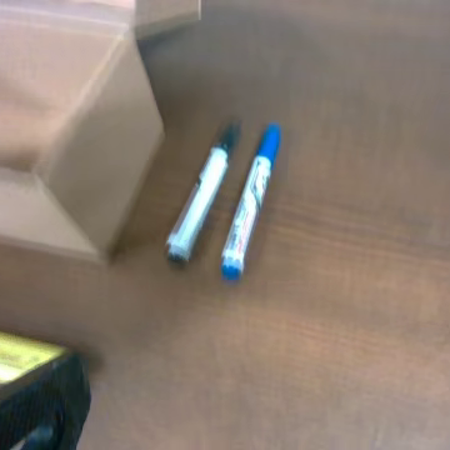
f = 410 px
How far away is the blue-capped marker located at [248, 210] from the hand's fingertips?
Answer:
It's 0.219 m.
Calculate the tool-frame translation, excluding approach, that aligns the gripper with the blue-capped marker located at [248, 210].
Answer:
Move 0.029 m left and 0.048 m down.
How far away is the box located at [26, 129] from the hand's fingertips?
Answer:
It's 0.374 m.
